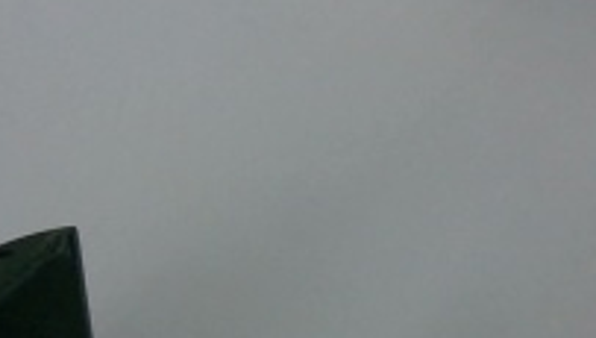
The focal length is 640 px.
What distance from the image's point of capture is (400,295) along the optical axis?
0.640 ft

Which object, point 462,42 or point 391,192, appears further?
point 462,42

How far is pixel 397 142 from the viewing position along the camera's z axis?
24.3 centimetres

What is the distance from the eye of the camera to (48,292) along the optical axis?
0.273 feet

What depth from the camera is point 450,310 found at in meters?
0.189

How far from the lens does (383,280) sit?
19.9 cm

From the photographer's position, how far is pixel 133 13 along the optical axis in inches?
12.94

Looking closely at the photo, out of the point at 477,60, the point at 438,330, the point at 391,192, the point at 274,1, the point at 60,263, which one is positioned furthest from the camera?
the point at 274,1

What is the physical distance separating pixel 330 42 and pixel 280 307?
0.140 metres

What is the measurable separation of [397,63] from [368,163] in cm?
6.2

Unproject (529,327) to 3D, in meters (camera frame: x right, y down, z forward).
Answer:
(0.069, 0.047, 0.182)

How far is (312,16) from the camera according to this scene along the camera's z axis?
310 millimetres

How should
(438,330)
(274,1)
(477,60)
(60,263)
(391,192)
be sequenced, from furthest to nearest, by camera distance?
(274,1)
(477,60)
(391,192)
(438,330)
(60,263)

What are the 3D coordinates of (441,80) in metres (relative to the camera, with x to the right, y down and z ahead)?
(0.061, -0.037, 0.266)

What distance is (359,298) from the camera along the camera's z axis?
196 millimetres

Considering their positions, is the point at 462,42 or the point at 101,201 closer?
the point at 101,201

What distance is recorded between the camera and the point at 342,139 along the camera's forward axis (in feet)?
0.811

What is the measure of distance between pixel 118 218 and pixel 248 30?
12.0cm

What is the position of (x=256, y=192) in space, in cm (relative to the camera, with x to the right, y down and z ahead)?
(-1.4, 0.9, 23.3)

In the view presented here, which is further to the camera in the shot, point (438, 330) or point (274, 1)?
point (274, 1)

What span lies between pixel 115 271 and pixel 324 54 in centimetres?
13.4

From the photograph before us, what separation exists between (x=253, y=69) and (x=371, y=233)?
107 mm

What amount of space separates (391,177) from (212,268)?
72mm
